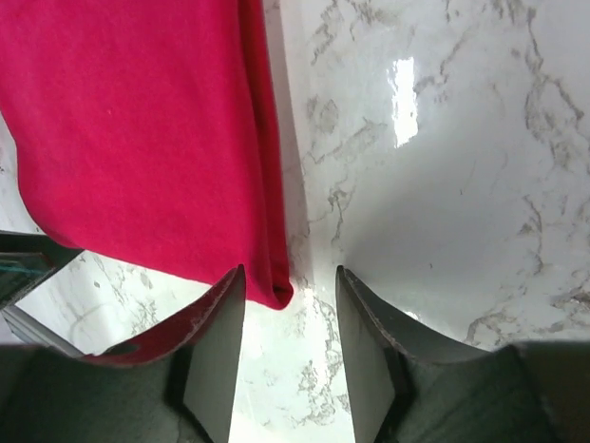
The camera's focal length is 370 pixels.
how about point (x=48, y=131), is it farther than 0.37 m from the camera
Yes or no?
No.
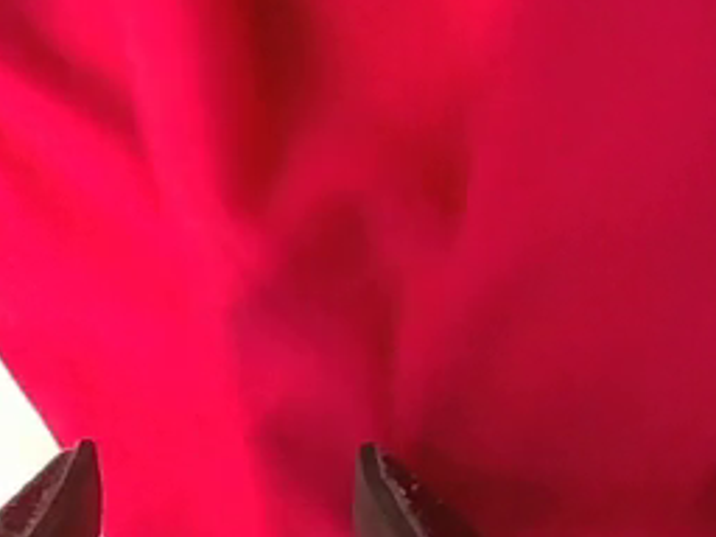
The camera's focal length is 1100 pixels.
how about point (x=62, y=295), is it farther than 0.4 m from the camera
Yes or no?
No.
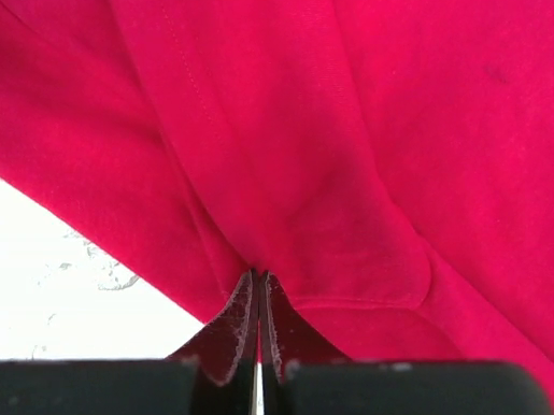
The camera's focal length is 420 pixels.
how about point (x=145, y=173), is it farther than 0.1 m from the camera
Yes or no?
Yes.
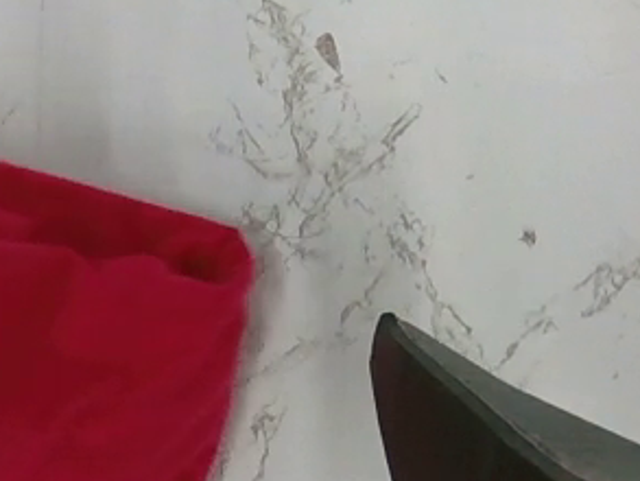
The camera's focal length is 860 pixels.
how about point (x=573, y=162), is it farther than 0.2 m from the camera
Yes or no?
Yes.
